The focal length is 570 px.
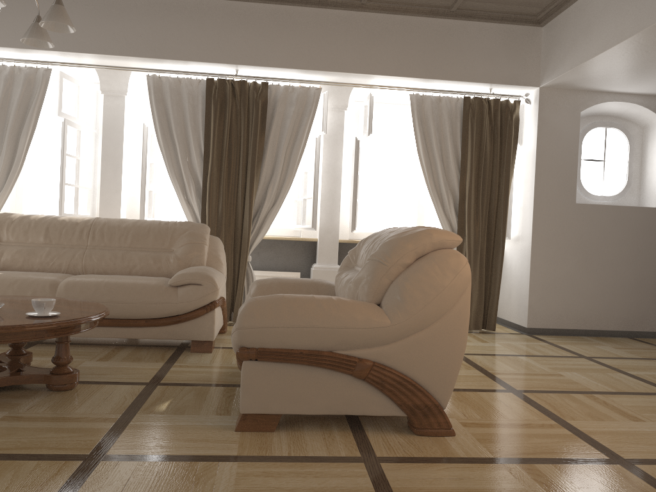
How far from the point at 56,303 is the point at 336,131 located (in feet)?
10.9

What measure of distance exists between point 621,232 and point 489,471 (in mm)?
4079

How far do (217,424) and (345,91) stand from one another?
12.9 feet

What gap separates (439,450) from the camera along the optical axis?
2255 mm

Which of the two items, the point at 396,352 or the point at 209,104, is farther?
the point at 209,104

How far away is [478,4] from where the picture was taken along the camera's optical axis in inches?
195

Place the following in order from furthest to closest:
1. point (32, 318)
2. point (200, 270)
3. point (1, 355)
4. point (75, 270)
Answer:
point (75, 270)
point (200, 270)
point (1, 355)
point (32, 318)

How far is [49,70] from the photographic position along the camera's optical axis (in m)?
5.02

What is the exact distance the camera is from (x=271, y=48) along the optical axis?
503 centimetres

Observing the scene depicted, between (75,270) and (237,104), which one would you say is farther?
(237,104)

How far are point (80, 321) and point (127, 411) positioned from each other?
0.48 meters

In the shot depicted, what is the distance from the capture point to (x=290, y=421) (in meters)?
2.52

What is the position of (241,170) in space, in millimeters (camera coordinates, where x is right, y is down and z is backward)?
(-777, -685, -5123)

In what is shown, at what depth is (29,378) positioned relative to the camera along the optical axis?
279 centimetres

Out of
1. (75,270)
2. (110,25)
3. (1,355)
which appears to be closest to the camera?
(1,355)

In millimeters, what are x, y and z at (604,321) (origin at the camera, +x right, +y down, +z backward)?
(2618, 713, -5381)

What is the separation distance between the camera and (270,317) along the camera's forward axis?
2.35m

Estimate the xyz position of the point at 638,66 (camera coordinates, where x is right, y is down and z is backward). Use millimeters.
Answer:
(2489, -1436, -4556)

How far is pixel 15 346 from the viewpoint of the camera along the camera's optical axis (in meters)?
3.17

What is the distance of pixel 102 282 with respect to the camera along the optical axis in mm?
3803

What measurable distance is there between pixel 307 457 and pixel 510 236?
13.3 feet

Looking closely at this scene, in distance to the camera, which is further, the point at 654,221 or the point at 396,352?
the point at 654,221

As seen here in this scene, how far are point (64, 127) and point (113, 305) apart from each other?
7.46 ft
